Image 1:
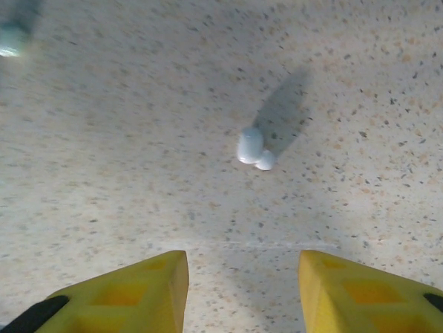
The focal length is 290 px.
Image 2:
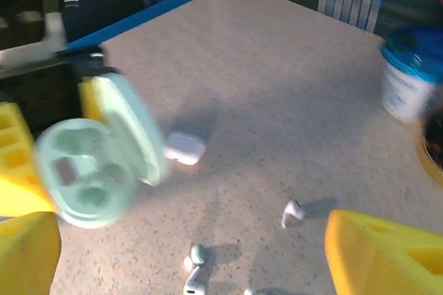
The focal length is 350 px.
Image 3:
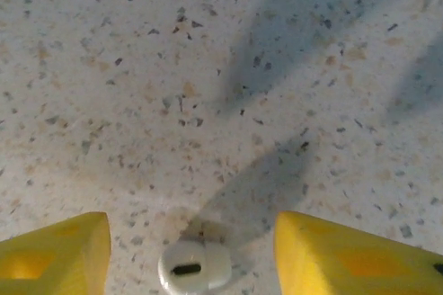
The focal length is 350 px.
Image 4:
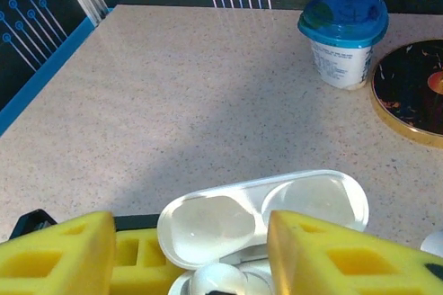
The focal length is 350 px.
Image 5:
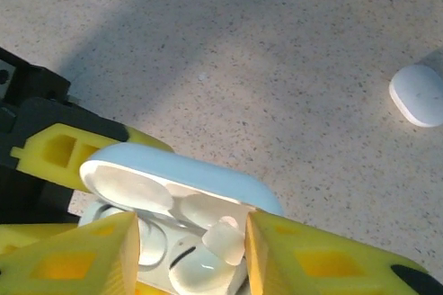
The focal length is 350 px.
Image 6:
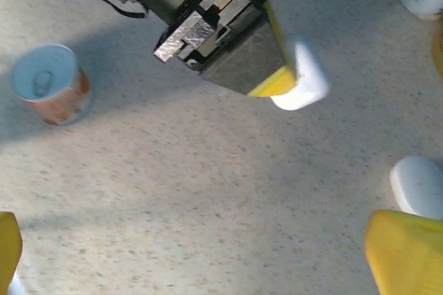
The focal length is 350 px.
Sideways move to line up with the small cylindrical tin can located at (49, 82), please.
149 millimeters left

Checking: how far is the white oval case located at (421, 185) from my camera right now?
~316 millimeters

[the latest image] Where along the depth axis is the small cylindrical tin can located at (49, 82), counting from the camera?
~374 millimeters

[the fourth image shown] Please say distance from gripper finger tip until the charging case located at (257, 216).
~20 millimeters

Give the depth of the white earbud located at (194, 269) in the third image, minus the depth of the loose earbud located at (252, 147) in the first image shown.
-65 millimeters

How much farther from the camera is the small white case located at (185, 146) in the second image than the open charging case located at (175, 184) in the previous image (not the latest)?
390 millimeters

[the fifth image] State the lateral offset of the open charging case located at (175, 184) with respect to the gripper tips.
4 millimeters left

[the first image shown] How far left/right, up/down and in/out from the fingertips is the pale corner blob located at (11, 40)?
155 millimeters left, then 58 millimeters up, then 140 millimeters forward

